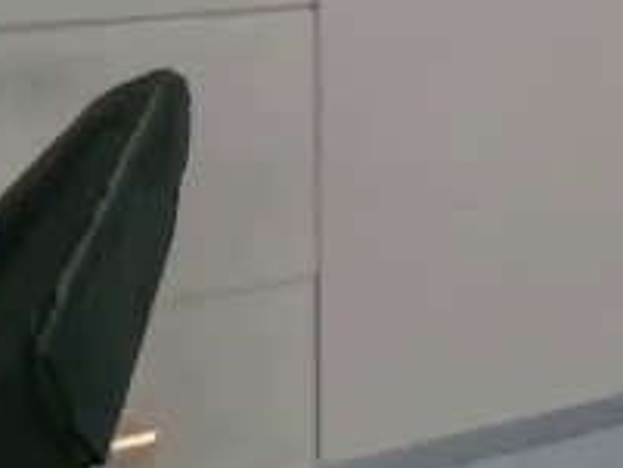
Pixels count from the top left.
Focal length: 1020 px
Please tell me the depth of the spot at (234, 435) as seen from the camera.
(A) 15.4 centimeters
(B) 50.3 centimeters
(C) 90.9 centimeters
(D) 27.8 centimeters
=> (C)
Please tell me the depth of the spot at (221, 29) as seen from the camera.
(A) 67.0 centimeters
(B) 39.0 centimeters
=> (A)
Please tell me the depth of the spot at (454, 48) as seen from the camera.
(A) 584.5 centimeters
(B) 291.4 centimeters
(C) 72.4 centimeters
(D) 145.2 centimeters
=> (C)
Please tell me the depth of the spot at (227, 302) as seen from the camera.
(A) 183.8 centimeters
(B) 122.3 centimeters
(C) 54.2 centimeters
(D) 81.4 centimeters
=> (D)
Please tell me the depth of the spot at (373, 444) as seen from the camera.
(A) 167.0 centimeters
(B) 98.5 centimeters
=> (B)
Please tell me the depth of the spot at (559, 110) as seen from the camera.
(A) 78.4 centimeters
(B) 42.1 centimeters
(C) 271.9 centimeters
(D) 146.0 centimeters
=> (A)
